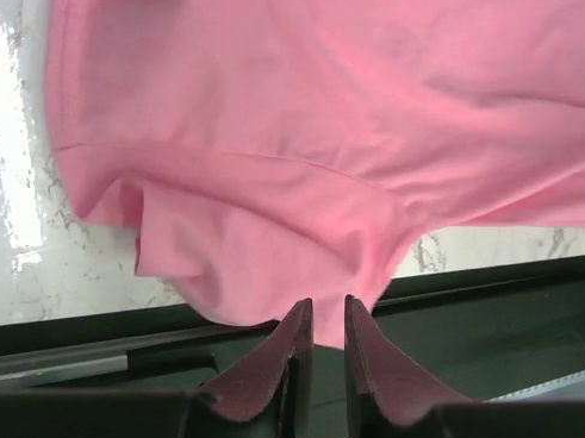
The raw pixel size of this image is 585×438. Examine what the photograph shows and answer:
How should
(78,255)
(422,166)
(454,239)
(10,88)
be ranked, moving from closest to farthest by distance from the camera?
(10,88)
(78,255)
(422,166)
(454,239)

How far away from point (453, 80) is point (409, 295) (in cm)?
16.1

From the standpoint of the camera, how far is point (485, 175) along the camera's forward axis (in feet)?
1.01

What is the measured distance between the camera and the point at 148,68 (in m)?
0.24

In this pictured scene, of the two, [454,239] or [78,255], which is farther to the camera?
[454,239]

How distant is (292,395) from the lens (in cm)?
7.6

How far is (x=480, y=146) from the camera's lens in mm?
308

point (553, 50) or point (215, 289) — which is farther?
point (553, 50)

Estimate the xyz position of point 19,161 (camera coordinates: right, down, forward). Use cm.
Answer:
(-12.7, -2.7, 23.0)

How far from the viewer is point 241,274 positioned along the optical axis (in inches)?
10.63

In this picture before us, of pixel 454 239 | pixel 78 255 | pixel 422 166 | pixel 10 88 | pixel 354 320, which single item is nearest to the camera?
pixel 354 320

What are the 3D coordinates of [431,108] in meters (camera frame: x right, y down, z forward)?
(0.090, -0.071, 0.300)

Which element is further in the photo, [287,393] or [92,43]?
[92,43]

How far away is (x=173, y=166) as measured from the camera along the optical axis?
0.26m

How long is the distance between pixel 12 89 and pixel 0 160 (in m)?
0.03

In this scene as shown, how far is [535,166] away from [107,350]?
0.32 metres

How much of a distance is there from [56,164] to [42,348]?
107 millimetres

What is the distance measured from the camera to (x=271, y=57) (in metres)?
0.26

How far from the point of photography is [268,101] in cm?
26.2

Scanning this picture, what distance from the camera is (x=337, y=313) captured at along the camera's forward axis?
303 millimetres

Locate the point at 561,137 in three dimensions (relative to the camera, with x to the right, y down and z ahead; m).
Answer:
(0.195, -0.059, 0.325)

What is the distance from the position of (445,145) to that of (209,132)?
0.510 feet

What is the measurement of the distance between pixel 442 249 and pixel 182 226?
7.76 inches
